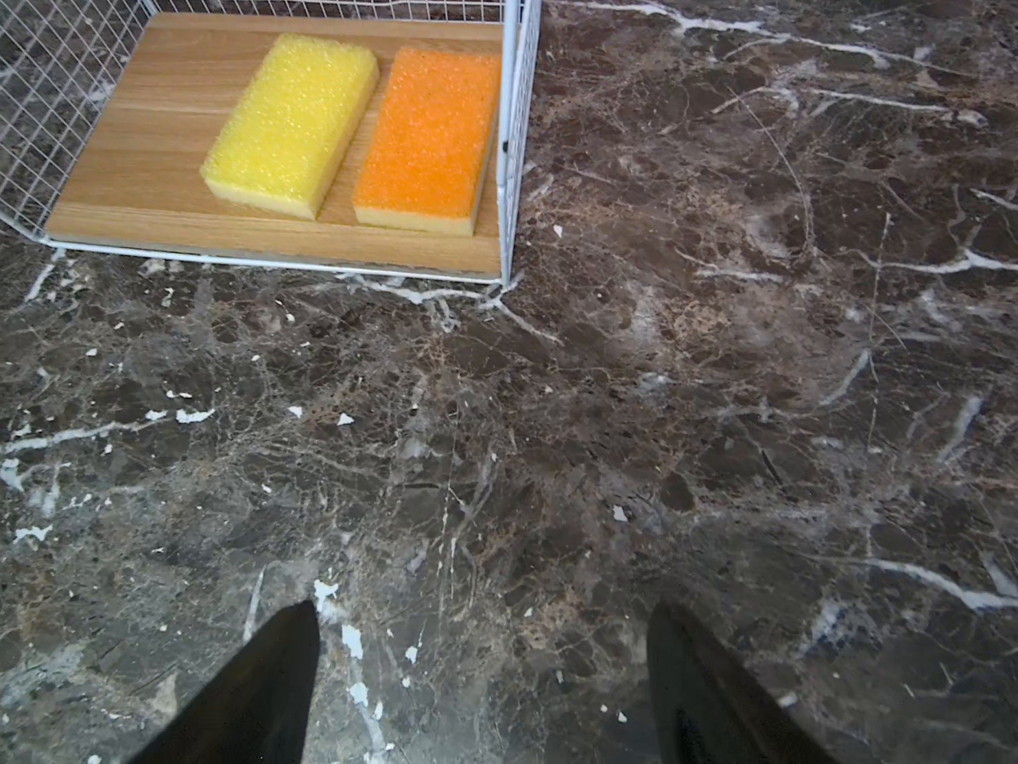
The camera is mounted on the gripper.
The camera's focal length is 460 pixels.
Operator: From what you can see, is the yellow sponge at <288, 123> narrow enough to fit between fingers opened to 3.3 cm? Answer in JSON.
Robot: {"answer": false}
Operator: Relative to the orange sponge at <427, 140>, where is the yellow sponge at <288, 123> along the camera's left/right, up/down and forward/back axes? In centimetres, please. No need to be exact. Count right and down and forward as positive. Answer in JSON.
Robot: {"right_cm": -9, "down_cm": -1, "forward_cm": 1}
